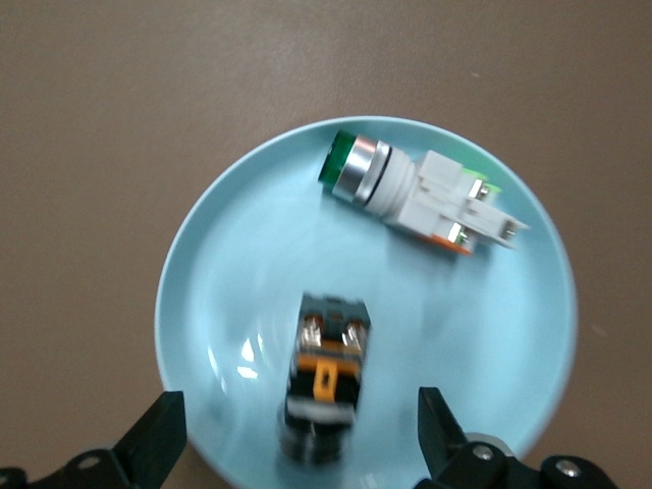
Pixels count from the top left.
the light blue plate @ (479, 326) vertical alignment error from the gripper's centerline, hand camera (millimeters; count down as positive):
-22
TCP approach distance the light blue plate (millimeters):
30
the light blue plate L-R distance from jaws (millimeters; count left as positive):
-83
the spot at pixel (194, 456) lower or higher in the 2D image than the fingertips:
lower
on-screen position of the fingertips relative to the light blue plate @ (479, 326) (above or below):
below
